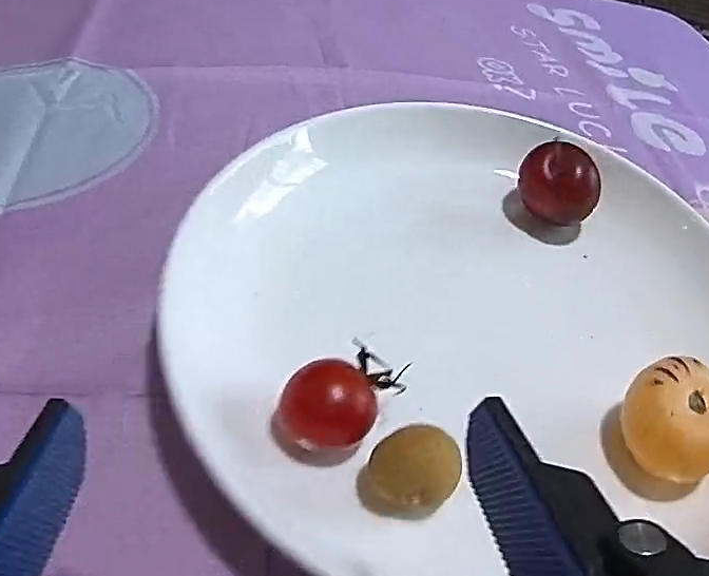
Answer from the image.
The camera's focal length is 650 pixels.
Input: Check which of the point at 423,152 and the point at 499,433 is farther from the camera. Tell me briefly.
Output: The point at 423,152 is deeper.
Input: Work out how far the point at 352,545 is from the camera's viewpoint. Tell me briefly.
Output: About 7.1 inches.
Input: Who is nearer to the camera, the point at 230,406 or the point at 598,161? Tell me briefly.
Output: That's the point at 230,406.
Input: Which is farther from the spot the photo was taken from, the point at 61,500 or the point at 330,513? Tell me briefly.
Output: The point at 330,513, by depth.
Input: How far from the point at 423,152 is the point at 598,161? Tell me briefly.
Output: roughly 3.6 inches
